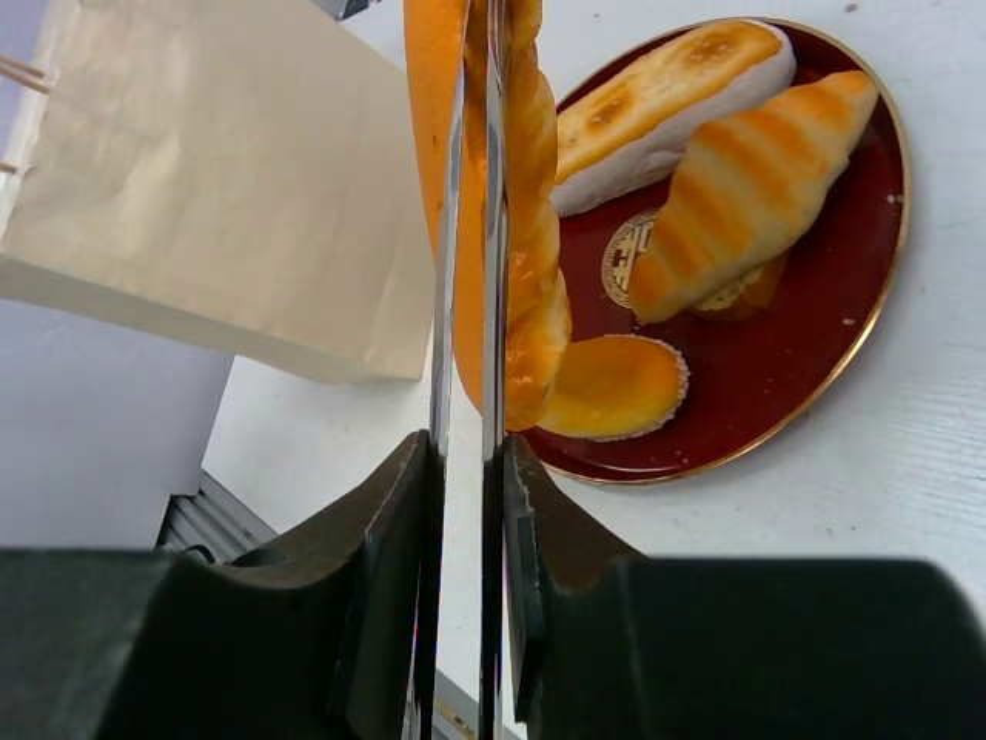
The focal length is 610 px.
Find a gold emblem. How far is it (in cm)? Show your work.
Location: (627, 242)
Edges: (611, 298), (636, 214)
Apparent size = √((636 - 611)² + (298 - 214)²) = 88 px
Physical size ≈ 6.1 cm
Distance from the camera = focal length · physical size / apparent size = 610 · 6.1 / 88 = 42.3 cm
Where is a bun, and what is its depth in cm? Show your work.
Location: (755, 176)
Edges: (684, 157), (807, 229)
Apparent size = √((807 - 684)² + (229 - 157)²) = 143 px
Physical size ≈ 7.0 cm
Distance from the camera = focal length · physical size / apparent size = 610 · 7.0 / 143 = 29.9 cm
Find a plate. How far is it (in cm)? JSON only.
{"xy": [761, 369], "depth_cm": 32.9}
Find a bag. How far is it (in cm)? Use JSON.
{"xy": [213, 191], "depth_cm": 39.5}
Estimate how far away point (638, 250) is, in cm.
40.3
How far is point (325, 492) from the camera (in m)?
0.607
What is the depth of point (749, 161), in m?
0.284
